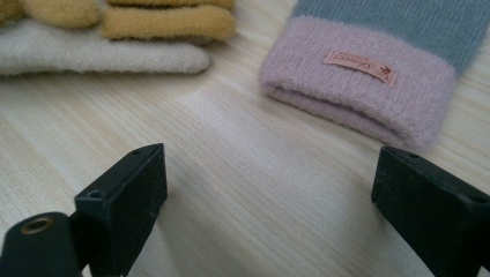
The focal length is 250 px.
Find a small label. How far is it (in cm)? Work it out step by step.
Location: (354, 61)
Edge pixels: (328, 54), (396, 78)
Size in the image = √((396 − 328)² + (78 − 54)²) = 72 px
Real size ≈ 3.1 cm
Depth = focal length × real size ÷ size in the image = 250 × 3.1 ÷ 72 = 10.8 cm
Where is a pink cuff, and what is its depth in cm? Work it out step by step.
Location: (395, 112)
Edge pixels: (276, 43), (444, 112)
Size in the image = √((444 − 276)² + (112 − 43)²) = 182 px
Real size ≈ 7.9 cm
Depth = focal length × real size ÷ size in the image = 250 × 7.9 ÷ 182 = 10.9 cm
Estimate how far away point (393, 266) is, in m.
0.089
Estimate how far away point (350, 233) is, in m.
0.094
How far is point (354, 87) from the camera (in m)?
0.104
